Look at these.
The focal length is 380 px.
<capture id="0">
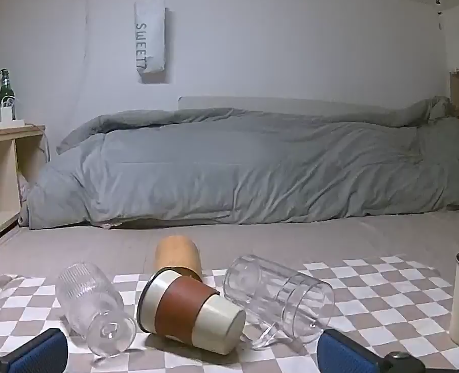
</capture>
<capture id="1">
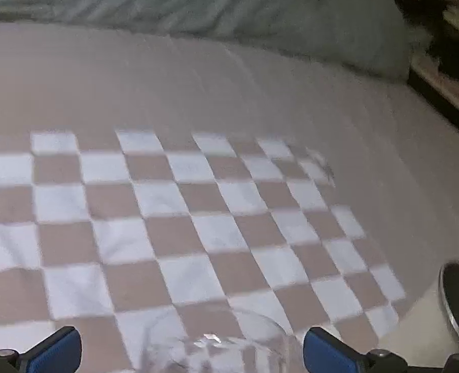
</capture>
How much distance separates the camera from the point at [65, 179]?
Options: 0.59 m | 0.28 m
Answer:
0.28 m
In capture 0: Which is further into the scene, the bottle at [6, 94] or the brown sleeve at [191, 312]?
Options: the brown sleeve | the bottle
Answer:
the bottle
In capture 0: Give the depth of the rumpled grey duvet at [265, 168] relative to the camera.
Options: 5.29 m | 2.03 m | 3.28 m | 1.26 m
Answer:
1.26 m
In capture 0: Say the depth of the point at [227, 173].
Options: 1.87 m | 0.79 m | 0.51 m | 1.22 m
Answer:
1.22 m
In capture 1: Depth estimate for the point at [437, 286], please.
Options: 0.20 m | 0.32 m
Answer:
0.20 m
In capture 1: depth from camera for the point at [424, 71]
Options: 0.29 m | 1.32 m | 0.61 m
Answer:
1.32 m
